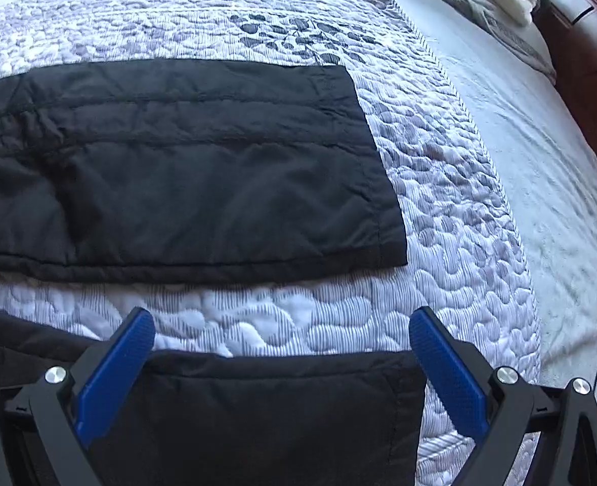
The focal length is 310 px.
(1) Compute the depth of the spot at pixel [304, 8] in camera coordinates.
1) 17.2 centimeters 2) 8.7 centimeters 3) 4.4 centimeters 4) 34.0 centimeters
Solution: 4
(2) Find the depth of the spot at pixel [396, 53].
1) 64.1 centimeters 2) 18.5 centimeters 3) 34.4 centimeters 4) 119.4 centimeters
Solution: 3
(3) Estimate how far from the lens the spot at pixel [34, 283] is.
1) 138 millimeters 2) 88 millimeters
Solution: 1
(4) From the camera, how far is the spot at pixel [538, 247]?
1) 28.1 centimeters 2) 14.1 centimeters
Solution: 1
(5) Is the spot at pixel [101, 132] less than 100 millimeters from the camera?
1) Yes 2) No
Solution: 2
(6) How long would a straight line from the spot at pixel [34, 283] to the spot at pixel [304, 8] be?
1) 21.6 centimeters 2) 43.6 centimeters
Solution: 2
